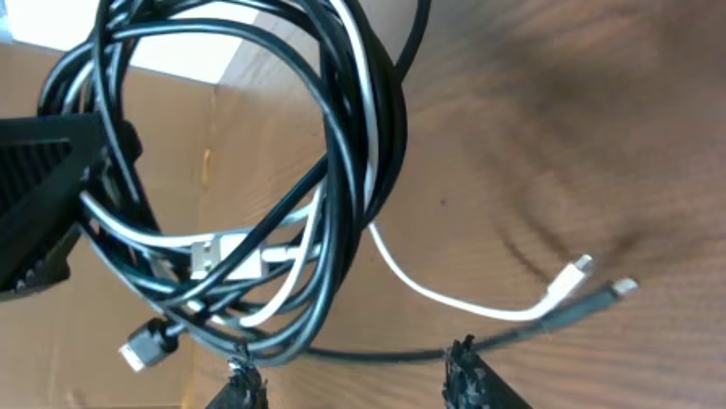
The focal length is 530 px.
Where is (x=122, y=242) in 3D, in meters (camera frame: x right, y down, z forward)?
(-0.086, 0.014, 0.185)

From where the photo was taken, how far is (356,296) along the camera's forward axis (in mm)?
395

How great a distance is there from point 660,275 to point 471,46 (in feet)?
0.566

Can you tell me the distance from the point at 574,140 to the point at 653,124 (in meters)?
0.037

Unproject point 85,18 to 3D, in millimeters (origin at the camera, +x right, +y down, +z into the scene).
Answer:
(-438, -293, 816)

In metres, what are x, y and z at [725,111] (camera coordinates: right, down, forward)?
(0.122, -0.031, 0.182)

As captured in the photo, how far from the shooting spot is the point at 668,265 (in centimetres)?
19.2

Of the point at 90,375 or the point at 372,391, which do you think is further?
the point at 90,375

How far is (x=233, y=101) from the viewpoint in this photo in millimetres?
859

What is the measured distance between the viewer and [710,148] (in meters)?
0.185

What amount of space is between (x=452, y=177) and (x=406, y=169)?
0.169 feet

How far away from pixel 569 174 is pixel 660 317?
0.236ft

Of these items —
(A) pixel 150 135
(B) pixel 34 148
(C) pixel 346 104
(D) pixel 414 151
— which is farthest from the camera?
(A) pixel 150 135

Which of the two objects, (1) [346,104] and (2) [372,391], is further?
(2) [372,391]

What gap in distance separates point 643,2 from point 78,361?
0.876 m

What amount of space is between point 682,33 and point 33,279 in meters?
0.265

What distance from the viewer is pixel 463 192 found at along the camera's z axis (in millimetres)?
301

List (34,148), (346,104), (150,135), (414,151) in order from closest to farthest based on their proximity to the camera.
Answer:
(346,104) → (34,148) → (414,151) → (150,135)

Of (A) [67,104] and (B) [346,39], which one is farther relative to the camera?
(A) [67,104]

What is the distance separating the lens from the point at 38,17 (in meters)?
0.809

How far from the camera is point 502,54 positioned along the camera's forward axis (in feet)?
0.942

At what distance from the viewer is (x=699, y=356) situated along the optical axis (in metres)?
0.178

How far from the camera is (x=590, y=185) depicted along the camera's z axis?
22.6cm
